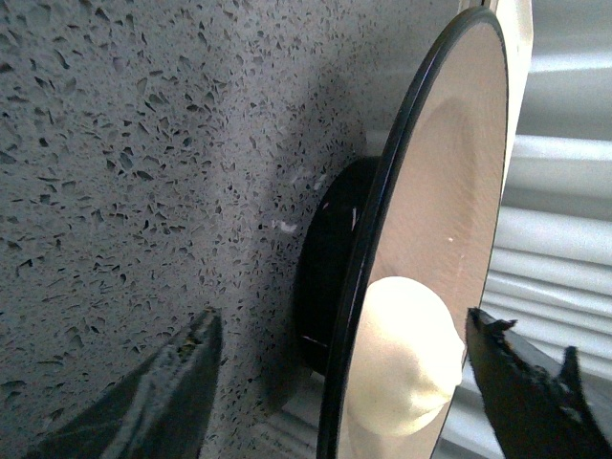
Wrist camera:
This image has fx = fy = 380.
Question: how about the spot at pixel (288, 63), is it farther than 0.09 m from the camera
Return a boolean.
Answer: true

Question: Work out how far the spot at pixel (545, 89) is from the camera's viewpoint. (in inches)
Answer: about 21.9 in

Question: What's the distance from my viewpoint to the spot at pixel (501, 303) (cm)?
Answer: about 58.1 cm

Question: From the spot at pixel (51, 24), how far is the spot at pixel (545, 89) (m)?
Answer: about 0.655 m

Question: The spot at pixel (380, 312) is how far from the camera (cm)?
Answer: about 13.0 cm

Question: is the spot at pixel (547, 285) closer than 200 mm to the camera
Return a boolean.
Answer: false

